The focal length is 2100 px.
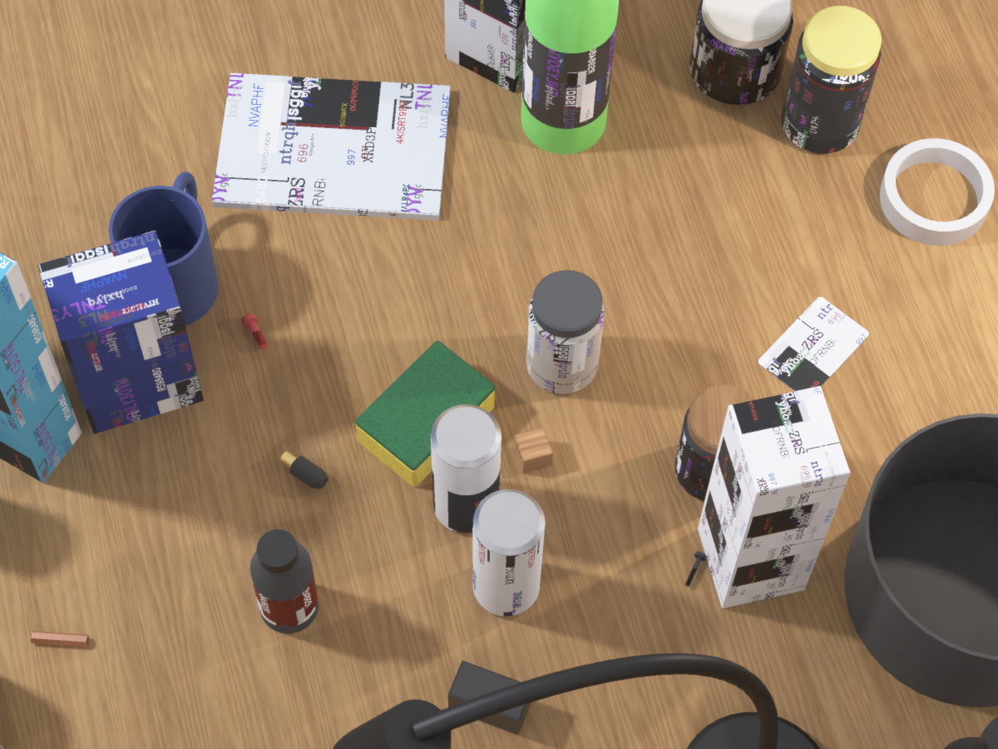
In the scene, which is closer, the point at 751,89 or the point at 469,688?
the point at 469,688

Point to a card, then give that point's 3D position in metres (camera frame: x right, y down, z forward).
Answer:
[813, 346], at (0.265, -0.023, 1.763)

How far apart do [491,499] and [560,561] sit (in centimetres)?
14.6

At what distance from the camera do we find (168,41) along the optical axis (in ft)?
6.227

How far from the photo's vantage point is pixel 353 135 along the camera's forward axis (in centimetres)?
184.2

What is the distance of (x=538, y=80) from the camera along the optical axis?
1765 millimetres

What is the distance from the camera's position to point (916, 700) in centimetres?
162.3

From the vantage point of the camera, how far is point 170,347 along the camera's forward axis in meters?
1.637

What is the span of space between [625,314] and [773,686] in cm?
34.6

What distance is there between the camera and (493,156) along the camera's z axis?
184.6cm

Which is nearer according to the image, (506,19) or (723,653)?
(723,653)

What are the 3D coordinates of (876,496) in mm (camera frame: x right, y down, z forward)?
(297, 96, 1648)

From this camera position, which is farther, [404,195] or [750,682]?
[404,195]

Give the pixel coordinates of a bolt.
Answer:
(254, 329)

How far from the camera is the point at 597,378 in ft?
5.732

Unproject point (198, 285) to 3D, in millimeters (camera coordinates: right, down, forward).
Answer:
(-248, -73, 1726)

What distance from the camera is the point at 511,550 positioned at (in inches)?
60.32

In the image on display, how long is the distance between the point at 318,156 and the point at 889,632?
64.5 centimetres

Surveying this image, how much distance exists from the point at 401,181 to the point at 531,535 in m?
0.418
